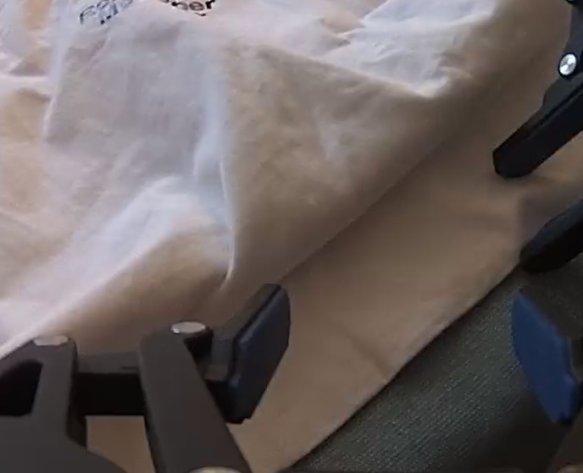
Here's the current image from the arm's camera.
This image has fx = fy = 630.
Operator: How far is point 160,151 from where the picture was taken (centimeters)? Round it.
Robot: 24 centimeters
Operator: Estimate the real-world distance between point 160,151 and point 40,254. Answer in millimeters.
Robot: 62 millimeters
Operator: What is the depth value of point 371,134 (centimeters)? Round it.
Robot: 20 centimeters
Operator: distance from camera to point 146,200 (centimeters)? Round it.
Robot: 23 centimeters
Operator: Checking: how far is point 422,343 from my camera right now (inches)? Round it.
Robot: 7 inches
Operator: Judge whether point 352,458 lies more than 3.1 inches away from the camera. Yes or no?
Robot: Yes
